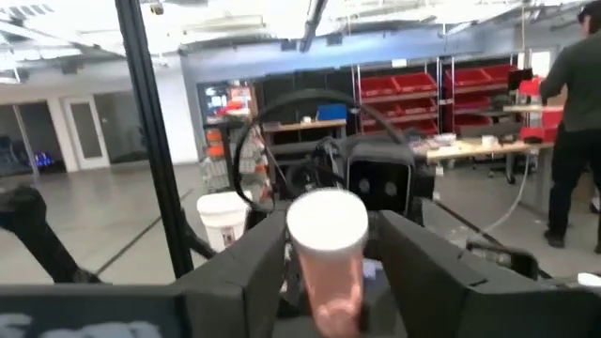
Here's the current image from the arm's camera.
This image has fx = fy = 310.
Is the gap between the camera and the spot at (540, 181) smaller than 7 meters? Yes.
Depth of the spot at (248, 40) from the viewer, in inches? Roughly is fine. 208 inches.
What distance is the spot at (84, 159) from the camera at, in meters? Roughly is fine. 5.39 meters.
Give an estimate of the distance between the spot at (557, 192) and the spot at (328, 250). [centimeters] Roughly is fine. 295 centimeters.
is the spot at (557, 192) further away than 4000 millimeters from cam No.
